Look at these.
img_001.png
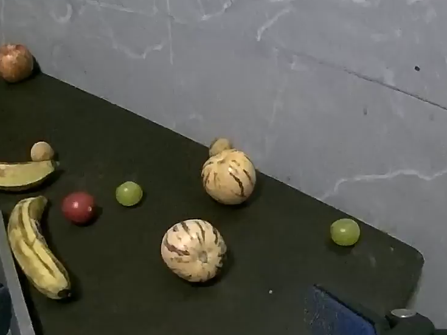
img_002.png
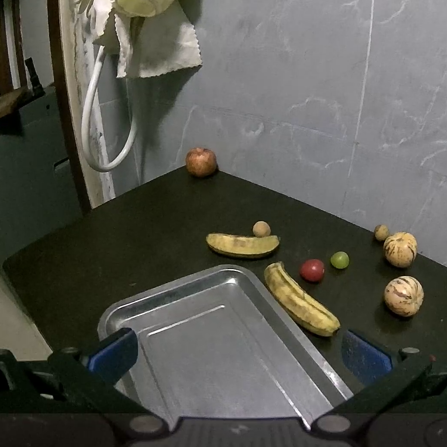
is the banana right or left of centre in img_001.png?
Left
